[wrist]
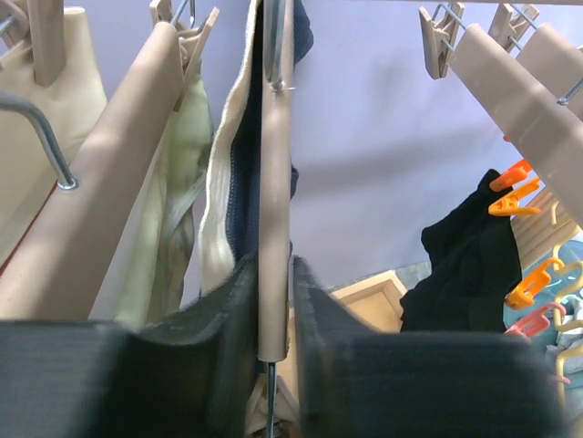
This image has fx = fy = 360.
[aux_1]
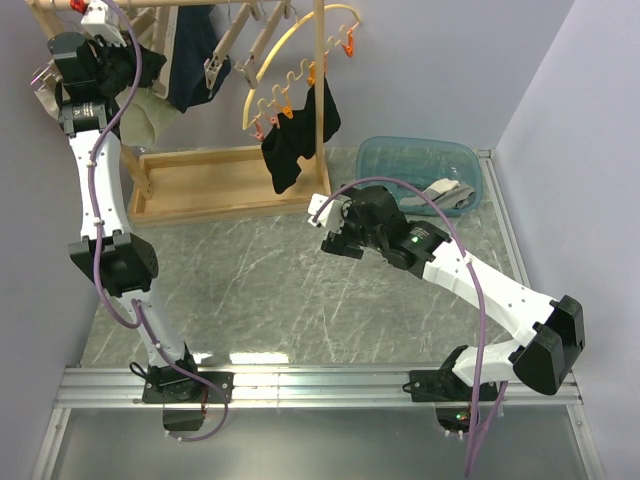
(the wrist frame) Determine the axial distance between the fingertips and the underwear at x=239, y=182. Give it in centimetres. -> 2.1
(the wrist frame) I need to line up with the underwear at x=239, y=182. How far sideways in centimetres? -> left 1.5
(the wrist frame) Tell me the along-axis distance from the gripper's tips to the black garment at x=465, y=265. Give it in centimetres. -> 15.1
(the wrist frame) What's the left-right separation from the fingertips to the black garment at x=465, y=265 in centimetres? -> right 21.3
